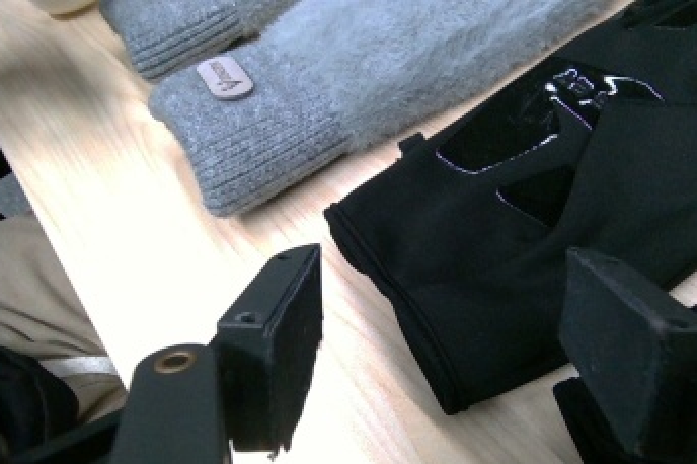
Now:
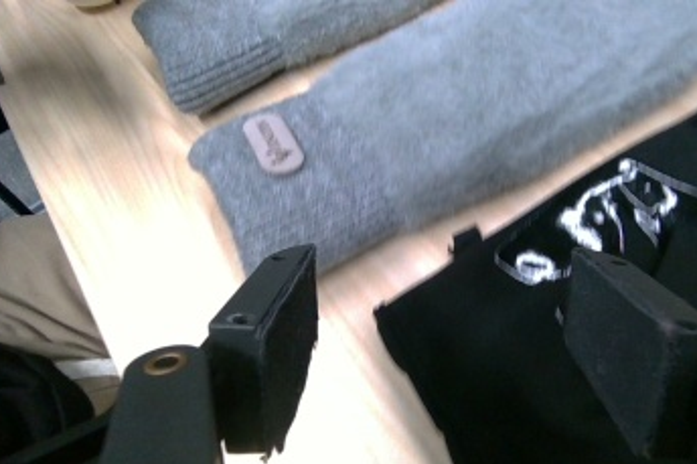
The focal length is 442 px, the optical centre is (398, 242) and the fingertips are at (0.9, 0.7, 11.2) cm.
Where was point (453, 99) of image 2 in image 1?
[389, 21]
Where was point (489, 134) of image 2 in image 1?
[424, 46]
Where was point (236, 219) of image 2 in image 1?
[187, 138]
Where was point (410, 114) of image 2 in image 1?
[350, 39]
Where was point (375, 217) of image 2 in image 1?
[323, 131]
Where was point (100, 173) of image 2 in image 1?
[71, 147]
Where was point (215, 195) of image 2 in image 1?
[170, 124]
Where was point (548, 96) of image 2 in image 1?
[477, 11]
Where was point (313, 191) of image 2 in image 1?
[261, 110]
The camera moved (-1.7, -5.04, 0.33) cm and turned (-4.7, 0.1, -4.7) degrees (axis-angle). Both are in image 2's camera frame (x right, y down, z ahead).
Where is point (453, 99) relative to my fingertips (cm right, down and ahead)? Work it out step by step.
Match in image 1: (389, 21)
Lens distortion: small
Corrected for the turn = (389, 21) rotated by (4.7, -0.1, 4.7) degrees = (408, -26)
Parallax in y = -26 − 99 = -125 px
Pixels from centre = -26 − 242 = -268 px
Depth = (focal length × move down − pixels from centre × move ahead) / parallax = (442 × (-5.04) − (-268) × 0.33) / (-125) = (-2227.68 − (-88.44)) / (-125) = -2139.24 / (-125) = 17.1 cm
Right of the camera = (x − centre x) × depth / focal length = (453 − 398) × 17.1 / 442 = 2.1 cm
Down from the camera = (y − centre y) × depth / focal length = (99 − 242) × 17.1 / 442 = -5.5 cm
Offset = (right, down, depth) − fingertips = (2.1, -5.5, 17.1) − (0.9, 0.7, 11.2) = (1.2, -6.2, 5.9) cm
Between the fingers? no
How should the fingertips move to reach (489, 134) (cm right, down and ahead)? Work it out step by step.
Match in image 1: (424, 46)
Lens distortion: small
Corrected for the turn = (424, 46) rotated by (4.7, -0.1, 4.7) degrees = (442, 4)
Parallax in y = 4 − 134 = -130 px
Pixels from centre = 4 − 242 = -238 px
Depth = (focal length × move down − pixels from centre × move ahead) / parallax = (442 × (-5.04) − (-238) × 0.33) / (-130) = (-2227.68 − (-78.54)) / (-130) = -2149.14 / (-130) = 16.5 cm
Right of the camera = (x − centre x) × depth / focal length = (489 − 398) × 16.5 / 442 = 3.4 cm
Down from the camera = (y − centre y) × depth / focal length = (134 − 242) × 16.5 / 442 = -4.0 cm
Offset = (right, down, depth) − fingertips = (3.4, -4.0, 16.5) − (0.9, 0.7, 11.2) = (2.5, -4.7, 5.3) cm
Between the fingers? no
